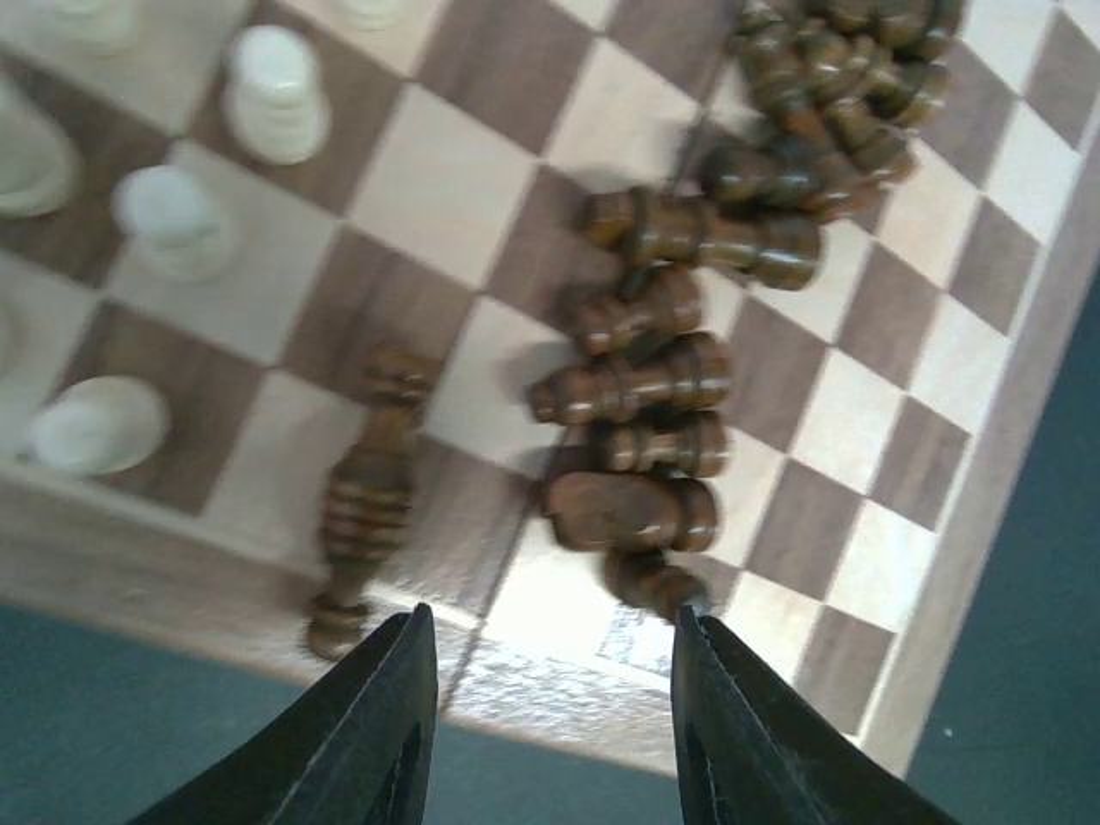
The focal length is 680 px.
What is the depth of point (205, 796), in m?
0.051
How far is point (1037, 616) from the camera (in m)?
0.249
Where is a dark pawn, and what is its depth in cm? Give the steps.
Pixel: (666, 308)
Edges: (572, 326), (700, 293)
Size in pixels = sqrt((700 - 572)^2 + (326 - 293)^2) = 132 px
True size ≈ 2.7 cm
Depth = focal length * true size / size in pixels = 680 * 2.7 / 132 = 13.9 cm
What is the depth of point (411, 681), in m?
0.080
